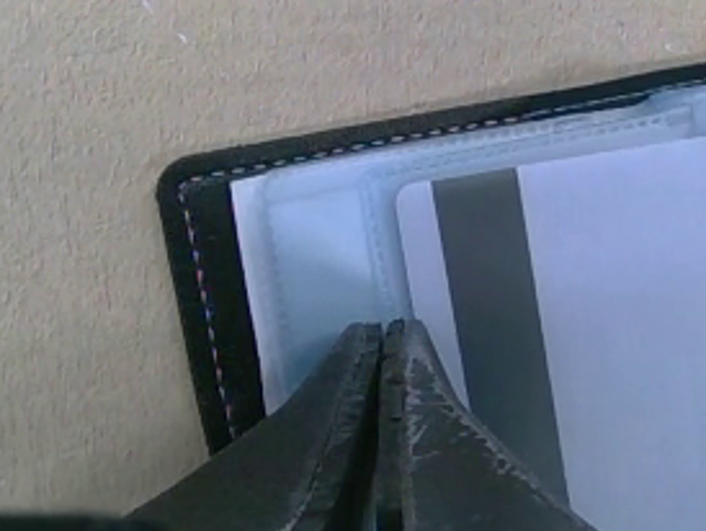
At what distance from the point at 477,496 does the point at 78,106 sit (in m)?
0.084

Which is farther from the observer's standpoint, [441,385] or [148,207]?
[148,207]

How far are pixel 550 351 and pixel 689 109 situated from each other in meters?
0.047

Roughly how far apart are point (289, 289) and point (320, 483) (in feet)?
0.210

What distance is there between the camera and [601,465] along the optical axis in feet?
0.524

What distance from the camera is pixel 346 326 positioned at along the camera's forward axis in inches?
5.96

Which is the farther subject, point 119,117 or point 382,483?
point 119,117

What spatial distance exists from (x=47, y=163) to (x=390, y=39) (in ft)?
0.172

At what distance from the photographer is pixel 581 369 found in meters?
0.156

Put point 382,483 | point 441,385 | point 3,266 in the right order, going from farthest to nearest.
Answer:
1. point 3,266
2. point 441,385
3. point 382,483

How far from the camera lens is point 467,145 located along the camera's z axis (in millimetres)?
153

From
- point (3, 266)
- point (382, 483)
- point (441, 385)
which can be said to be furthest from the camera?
point (3, 266)

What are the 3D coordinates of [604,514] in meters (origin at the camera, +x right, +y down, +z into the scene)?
(0.041, 0.040, 0.162)

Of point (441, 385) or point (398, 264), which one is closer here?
point (441, 385)

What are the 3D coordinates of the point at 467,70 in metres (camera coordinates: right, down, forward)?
(0.018, -0.031, 0.155)

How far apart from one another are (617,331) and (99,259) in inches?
3.08

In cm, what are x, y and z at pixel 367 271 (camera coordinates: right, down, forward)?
(0.2, 0.1, 15.1)

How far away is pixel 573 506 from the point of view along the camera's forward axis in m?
0.161

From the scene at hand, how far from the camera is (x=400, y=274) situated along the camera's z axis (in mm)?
152

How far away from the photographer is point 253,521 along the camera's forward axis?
7.8 cm

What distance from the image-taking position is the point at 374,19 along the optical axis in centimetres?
14.9

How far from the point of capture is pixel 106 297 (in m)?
0.146

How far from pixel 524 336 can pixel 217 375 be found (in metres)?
0.046
